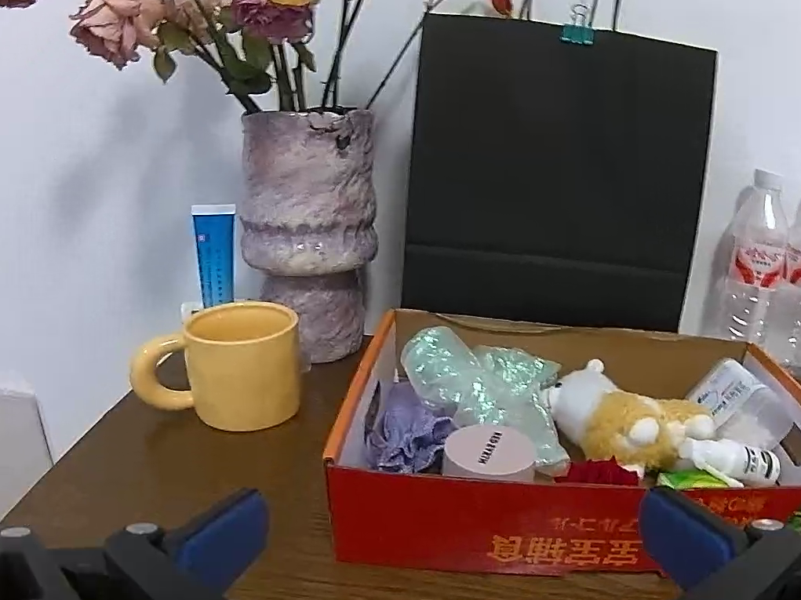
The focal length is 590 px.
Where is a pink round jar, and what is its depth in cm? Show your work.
Location: (489, 453)
Edges: (443, 449), (536, 455)
Size in pixels = √((536 − 443)² + (455 − 449)²) = 93 px
True size ≈ 5.5 cm
Depth = focal length × true size ÷ size in pixels = 590 × 5.5 ÷ 93 = 34.9 cm
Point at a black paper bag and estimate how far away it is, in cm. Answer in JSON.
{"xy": [555, 181], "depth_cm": 46.8}
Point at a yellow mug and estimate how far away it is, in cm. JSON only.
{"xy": [230, 365], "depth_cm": 41.1}
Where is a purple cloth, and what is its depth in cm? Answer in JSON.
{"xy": [406, 438], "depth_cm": 38.5}
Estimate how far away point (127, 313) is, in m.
0.670
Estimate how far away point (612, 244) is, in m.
0.483
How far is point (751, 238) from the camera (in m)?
0.545
